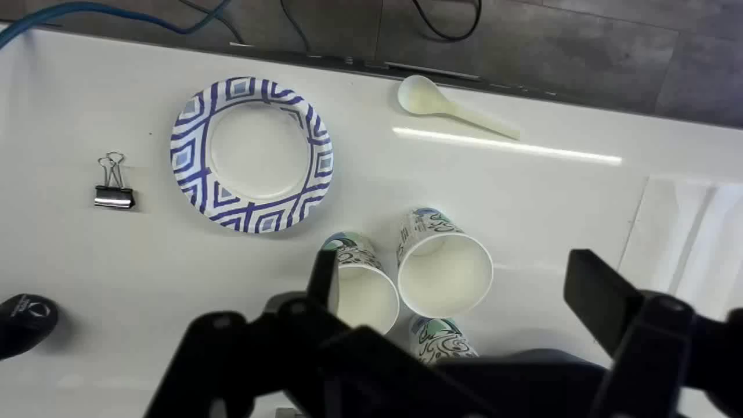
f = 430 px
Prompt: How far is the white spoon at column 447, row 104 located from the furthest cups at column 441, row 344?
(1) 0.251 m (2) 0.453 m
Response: 1

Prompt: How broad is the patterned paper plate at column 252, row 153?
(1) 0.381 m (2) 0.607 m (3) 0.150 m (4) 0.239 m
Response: 3

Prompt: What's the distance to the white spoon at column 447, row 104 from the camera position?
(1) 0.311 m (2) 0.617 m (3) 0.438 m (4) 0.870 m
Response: 3

